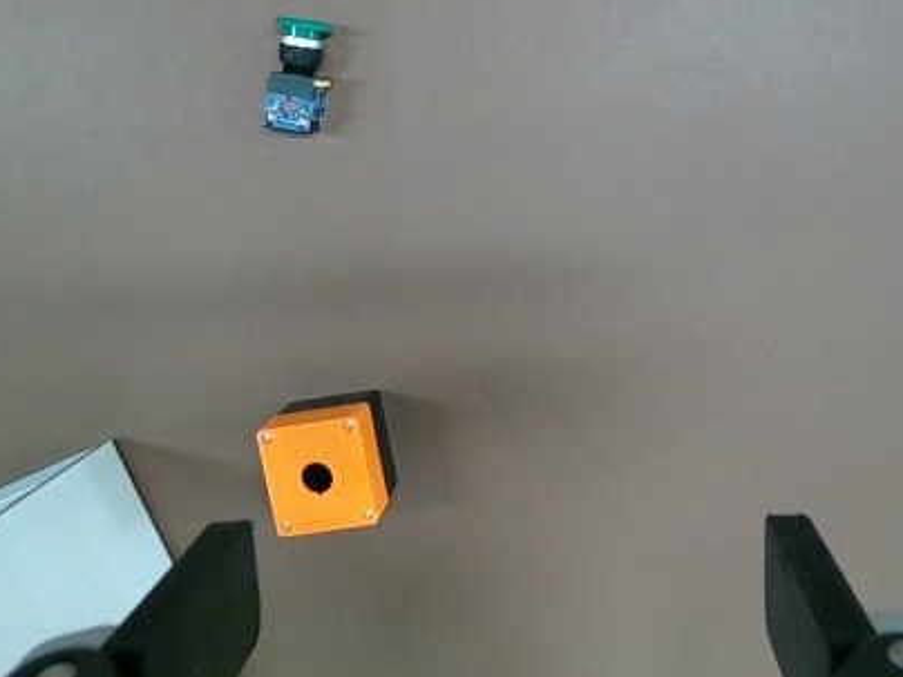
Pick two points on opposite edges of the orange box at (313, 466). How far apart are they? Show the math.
True span ~ 8.9 cm
Edges: (265, 475), (392, 454)
Apparent span = sqrt((392 - 265)**2 + (475 - 454)**2) = 129 px
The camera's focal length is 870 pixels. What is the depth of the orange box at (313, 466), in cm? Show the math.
Distance = focal length * true span / apparent span = 870 * 8.9 / 129 = 60.0 cm
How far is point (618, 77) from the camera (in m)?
0.615
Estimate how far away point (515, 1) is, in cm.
61.2
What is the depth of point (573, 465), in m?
0.649
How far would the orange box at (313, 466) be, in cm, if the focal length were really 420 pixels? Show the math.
Distance = focal length * true span / apparent span = 420 * 8.9 / 129 = 29.0 cm
